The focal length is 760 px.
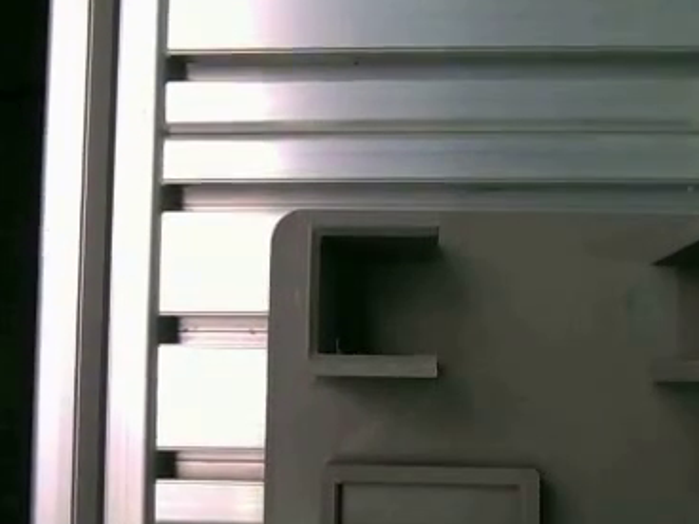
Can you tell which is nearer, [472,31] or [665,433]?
[665,433]

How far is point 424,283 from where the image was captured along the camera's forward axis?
215 mm

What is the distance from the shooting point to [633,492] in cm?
20.2

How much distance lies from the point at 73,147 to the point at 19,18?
3.640ft

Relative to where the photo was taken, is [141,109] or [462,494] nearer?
[462,494]

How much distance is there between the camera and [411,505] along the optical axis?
0.198 m

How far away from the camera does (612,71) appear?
0.228 metres

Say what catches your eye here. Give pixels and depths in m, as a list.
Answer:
- rectangular moulding [430,502]: 0.198 m

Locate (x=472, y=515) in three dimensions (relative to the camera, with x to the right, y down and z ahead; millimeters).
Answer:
(33, 68, 196)

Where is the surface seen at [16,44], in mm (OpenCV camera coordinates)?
(-510, -331, 1201)

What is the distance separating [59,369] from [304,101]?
110mm

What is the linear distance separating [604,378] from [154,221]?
14.1cm

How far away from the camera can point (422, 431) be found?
20.9 cm

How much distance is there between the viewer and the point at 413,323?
0.703 feet

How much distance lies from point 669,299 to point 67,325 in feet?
0.578

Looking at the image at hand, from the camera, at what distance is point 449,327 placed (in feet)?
0.699

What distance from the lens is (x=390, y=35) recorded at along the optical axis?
235 mm
